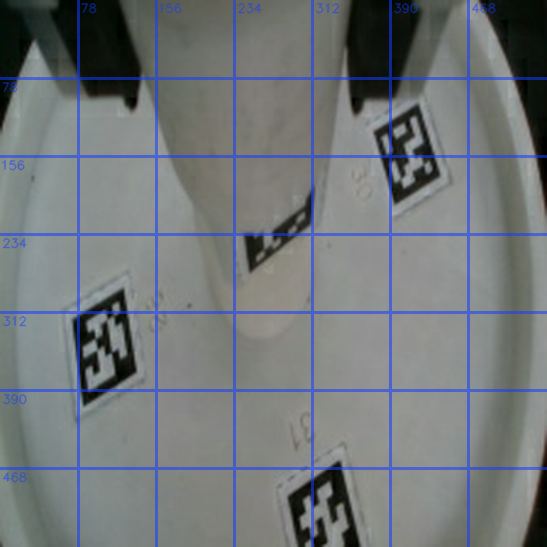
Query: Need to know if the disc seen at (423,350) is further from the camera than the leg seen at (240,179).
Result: yep
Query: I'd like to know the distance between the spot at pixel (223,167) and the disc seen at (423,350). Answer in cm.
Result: roughly 9.9 centimeters
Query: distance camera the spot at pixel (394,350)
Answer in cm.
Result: roughly 14.1 centimeters
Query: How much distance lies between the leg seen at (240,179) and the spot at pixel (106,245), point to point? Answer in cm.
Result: roughly 9.7 centimeters
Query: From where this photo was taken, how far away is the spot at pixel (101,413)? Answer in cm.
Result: roughly 13.8 centimeters
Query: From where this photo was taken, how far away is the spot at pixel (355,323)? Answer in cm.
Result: roughly 14.3 centimeters
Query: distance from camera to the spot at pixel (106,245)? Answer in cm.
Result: roughly 15.0 centimeters
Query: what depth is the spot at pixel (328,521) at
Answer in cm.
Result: roughly 13.1 centimeters
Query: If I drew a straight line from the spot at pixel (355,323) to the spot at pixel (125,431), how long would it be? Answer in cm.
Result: roughly 8.6 centimeters
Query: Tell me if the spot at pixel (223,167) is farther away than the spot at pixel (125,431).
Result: nope
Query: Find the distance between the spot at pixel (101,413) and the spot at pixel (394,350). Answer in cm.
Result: roughly 10.6 centimeters
